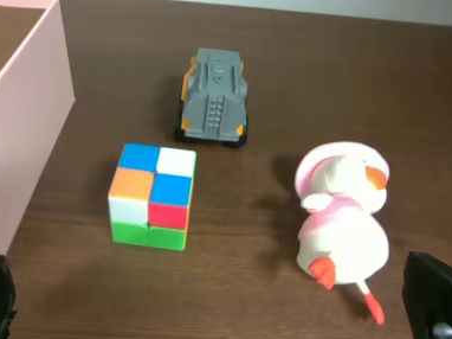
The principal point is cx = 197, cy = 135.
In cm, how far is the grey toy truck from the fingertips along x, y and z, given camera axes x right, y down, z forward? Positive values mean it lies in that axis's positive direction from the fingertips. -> [1.3, -5.1, 20.9]
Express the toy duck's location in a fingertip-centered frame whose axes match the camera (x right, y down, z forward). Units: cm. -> [10.2, -0.8, 17.7]
